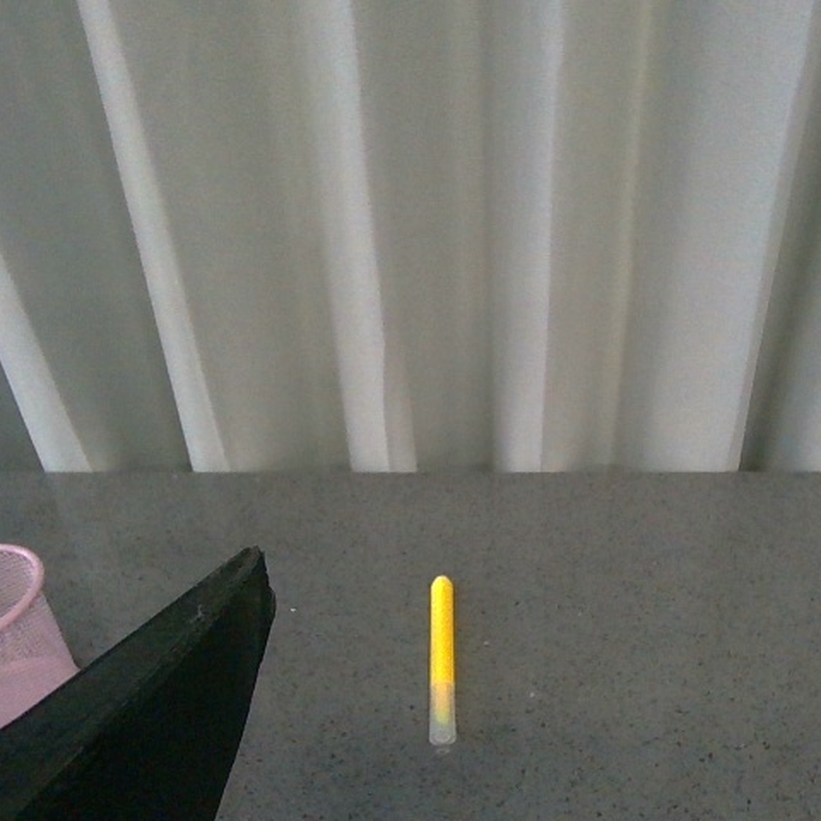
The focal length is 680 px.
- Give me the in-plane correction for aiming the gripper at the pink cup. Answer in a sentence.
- I'd say 26.7 cm to the left and 21.9 cm down.
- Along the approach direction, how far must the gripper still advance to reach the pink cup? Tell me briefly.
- Something like 17.4 cm.
